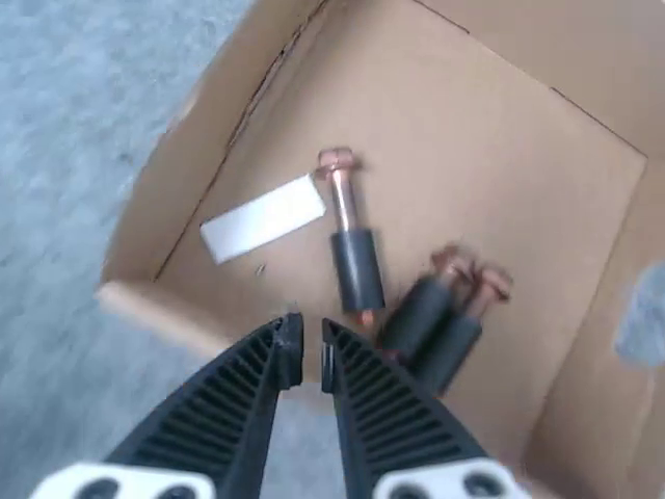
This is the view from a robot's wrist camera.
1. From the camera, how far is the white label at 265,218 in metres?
0.199
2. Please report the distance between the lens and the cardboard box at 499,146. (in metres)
0.228
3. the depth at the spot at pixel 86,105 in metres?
0.188
